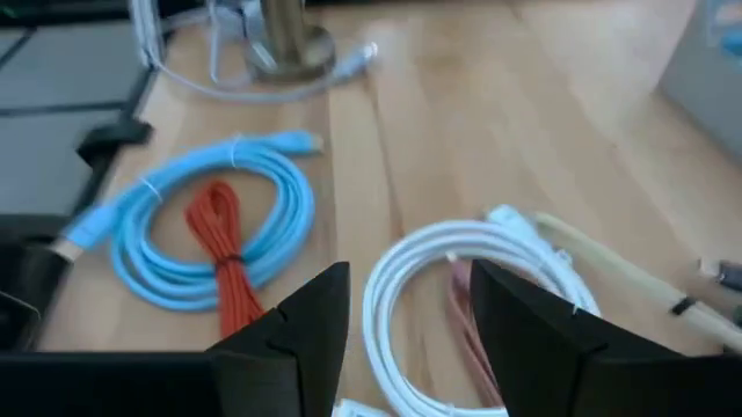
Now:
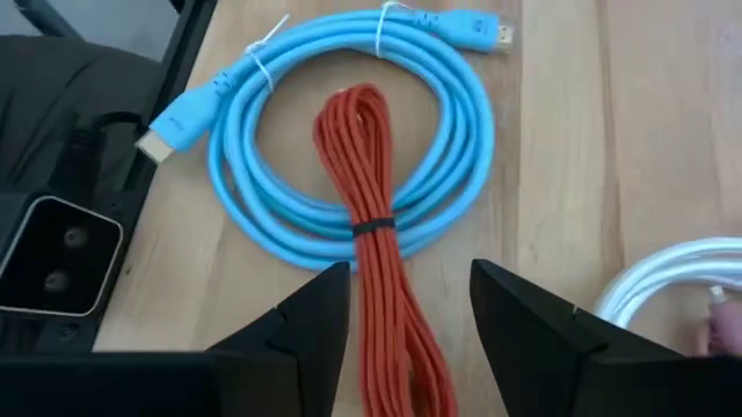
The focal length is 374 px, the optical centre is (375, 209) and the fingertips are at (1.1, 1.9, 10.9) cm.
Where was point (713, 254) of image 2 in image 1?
[444, 233]
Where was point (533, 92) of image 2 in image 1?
[340, 171]
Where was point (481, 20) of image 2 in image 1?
[299, 136]
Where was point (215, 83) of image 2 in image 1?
[117, 201]
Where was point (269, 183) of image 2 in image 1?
[156, 256]
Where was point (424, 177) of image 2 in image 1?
[268, 232]
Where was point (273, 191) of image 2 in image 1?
[157, 260]
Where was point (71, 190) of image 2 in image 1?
out of view
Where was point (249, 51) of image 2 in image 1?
[142, 178]
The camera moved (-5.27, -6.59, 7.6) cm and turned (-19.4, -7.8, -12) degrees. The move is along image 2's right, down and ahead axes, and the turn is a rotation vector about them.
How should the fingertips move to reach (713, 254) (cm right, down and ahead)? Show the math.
Match in image 1: (444, 233)
Lens distortion: small
Without the rotation = (444, 233) rotated by (19.4, 7.8, 12) degrees = (508, 124)
Disparity in x = 508 - 713 = -205 px
Pixels from centre = 508 - 375 = 133 px
Depth = (focal length * move right - pixels from centre * move ahead) / disparity = (374 * (-5.27) - 133 * 7.6) / (-205) = (-1970.98 - 1010.8) / (-205) = -2981.78 / (-205) = 14.5 cm
Right of the camera ~ 13.3 cm
Down from the camera ~ 1.8 cm
Offset = (right, down, depth) - fingertips = (13.3, 1.8, 14.5) - (1.1, 1.9, 10.9) = (12.2, -0.1, 3.6) cm
Would the fingertips close on that exact spot? no
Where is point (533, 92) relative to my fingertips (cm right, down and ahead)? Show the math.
Match in image 1: (340, 171)
Lens distortion: small
Without the rotation = (340, 171) rotated by (19.4, 7.8, 12) degrees = (414, 32)
Disparity in x = 414 - 533 = -119 px
Pixels from centre = 414 - 375 = 39 px
Depth = (focal length * move right - pixels from centre * move ahead) / disparity = (374 * (-5.27) - 39 * 7.6) / (-119) = (-1970.98 - 296.4) / (-119) = -2267.38 / (-119) = 19.1 cm
Right of the camera = (x - centre x) * depth / focal length = (533 - 375) * 19.1 / 374 = 8.1 cm
Down from the camera = (y - centre y) * depth / focal length = (92 - 209) * 19.1 / 374 = -6.0 cm
Offset = (right, down, depth) - fingertips = (8.1, -6.0, 19.1) - (1.1, 1.9, 10.9) = (7.0, -7.9, 8.2) cm
Would the fingertips close on that exact spot? no
